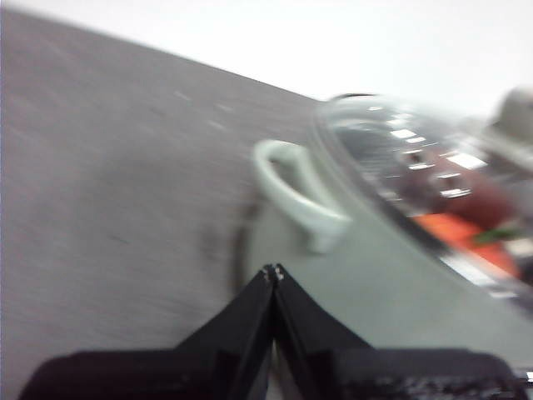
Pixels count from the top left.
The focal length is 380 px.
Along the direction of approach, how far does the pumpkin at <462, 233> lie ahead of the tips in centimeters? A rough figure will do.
14
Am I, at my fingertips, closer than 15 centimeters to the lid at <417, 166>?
No
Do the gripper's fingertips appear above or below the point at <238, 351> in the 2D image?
Above
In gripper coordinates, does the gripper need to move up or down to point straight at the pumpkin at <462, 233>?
down
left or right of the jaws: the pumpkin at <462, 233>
right
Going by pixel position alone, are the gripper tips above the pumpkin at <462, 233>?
No
